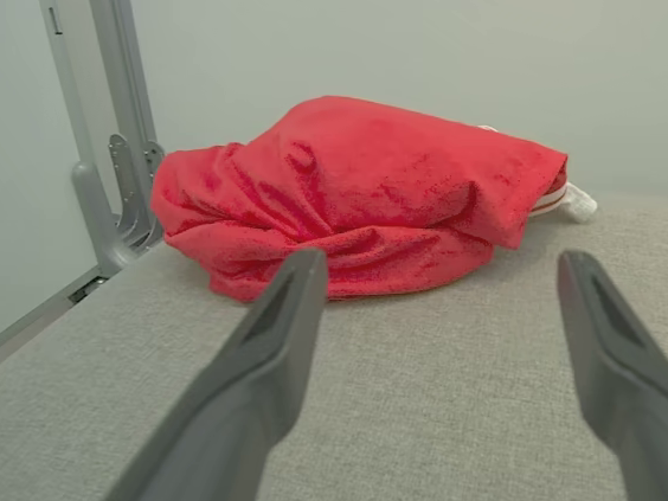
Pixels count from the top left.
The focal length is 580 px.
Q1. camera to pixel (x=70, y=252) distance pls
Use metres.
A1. Roughly 0.938 m.

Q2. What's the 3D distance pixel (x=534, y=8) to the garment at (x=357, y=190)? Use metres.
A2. The distance is about 0.528 m.

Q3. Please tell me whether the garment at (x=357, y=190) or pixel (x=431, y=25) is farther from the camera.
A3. That would be pixel (x=431, y=25).

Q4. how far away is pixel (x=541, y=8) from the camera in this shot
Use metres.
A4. I'd say 0.706 m.

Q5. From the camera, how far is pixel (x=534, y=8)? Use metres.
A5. 0.709 m.

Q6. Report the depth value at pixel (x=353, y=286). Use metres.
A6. Approximately 0.339 m.

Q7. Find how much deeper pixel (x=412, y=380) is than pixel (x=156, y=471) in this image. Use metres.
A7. That's about 0.223 m.

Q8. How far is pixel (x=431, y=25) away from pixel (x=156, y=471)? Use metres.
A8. Around 0.792 m, point to point.

